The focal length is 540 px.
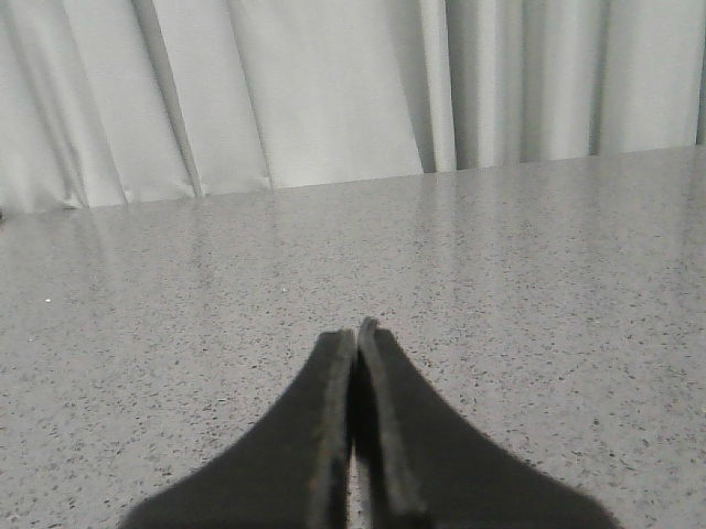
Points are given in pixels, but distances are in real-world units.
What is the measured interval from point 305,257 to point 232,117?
0.26 metres

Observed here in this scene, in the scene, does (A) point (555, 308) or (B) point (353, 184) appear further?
(B) point (353, 184)

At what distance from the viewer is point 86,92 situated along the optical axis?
0.62m

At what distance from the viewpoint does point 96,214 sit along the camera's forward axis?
663 mm

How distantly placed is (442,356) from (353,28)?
44.0cm

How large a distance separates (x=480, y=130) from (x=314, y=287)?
386mm

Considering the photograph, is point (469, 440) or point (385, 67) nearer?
point (469, 440)

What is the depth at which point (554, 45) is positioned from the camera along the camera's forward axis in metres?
0.65

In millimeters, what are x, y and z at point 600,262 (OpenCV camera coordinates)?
(177, 16, 390)

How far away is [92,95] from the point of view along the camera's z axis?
2.040 ft

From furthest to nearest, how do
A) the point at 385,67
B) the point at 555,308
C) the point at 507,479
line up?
the point at 385,67 → the point at 555,308 → the point at 507,479

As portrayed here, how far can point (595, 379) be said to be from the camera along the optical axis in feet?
0.87

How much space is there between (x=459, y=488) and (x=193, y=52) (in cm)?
62.1

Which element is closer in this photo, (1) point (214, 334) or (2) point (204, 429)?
(2) point (204, 429)

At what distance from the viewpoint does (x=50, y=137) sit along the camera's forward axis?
2.134ft

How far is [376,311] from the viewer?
35.2 cm

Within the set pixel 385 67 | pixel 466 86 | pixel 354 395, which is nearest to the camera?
pixel 354 395

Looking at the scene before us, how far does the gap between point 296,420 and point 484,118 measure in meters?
0.65

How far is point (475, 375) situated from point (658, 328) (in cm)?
11.1

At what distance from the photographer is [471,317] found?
0.33 m

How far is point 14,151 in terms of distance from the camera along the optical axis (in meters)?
0.64

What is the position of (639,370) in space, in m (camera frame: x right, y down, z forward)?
(0.140, 0.064, 0.268)

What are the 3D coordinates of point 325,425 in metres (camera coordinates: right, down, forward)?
(-0.004, 0.026, 0.077)
